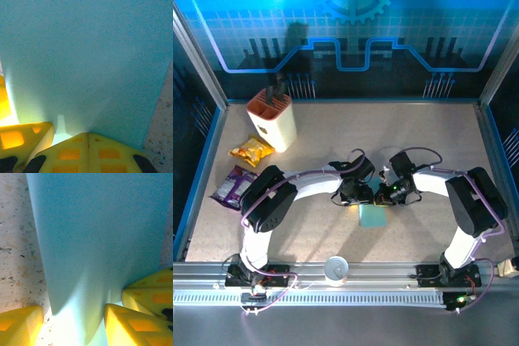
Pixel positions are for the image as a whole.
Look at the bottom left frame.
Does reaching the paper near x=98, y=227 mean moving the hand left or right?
right

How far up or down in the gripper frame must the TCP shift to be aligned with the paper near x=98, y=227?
5.3 cm up

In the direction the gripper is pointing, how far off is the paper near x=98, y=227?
1.1 cm

